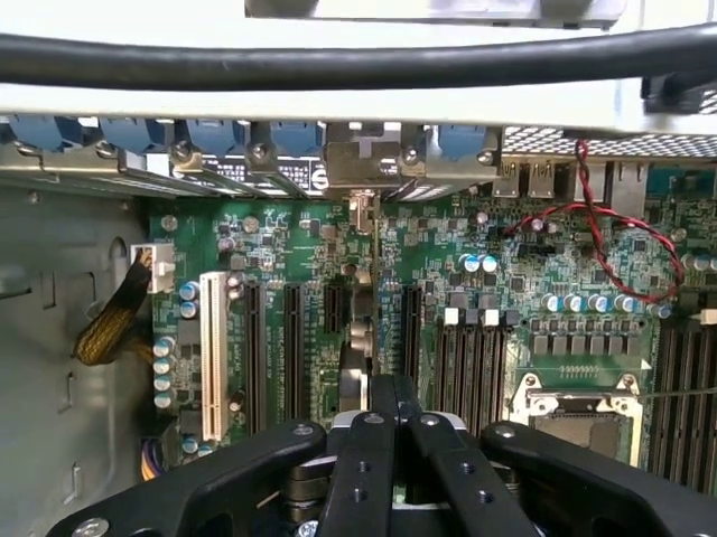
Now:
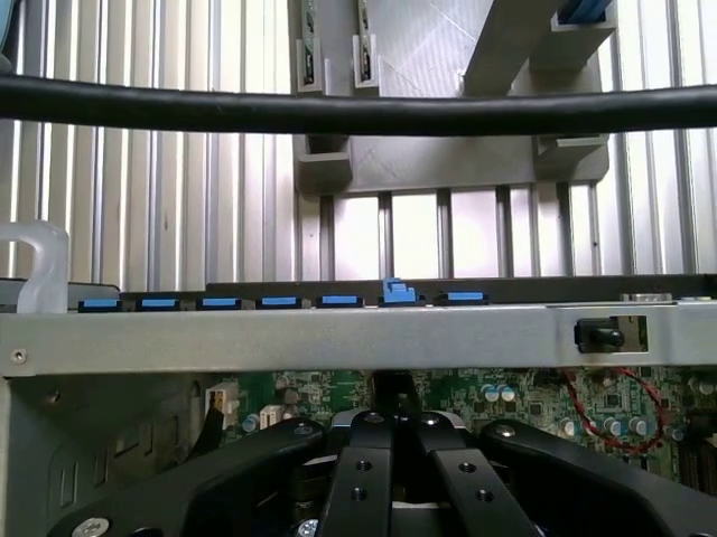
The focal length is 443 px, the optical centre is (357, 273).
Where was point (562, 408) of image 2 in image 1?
[546, 283]
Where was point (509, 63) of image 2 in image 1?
out of view
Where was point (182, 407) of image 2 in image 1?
[99, 265]
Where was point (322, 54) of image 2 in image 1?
out of view
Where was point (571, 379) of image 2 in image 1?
[559, 252]
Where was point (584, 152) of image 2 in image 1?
out of view
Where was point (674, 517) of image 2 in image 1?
on the gripper
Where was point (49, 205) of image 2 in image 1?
out of view
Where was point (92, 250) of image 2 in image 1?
out of view
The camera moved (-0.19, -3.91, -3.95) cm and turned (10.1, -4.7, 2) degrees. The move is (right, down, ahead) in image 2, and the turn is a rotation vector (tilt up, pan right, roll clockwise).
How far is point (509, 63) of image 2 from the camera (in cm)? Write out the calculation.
In image 1: out of view, so can't triangulate
Depth ≈ 26.0 cm
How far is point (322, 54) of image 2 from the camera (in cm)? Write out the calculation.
In image 1: out of view, so can't triangulate
Depth ≈ 28.9 cm
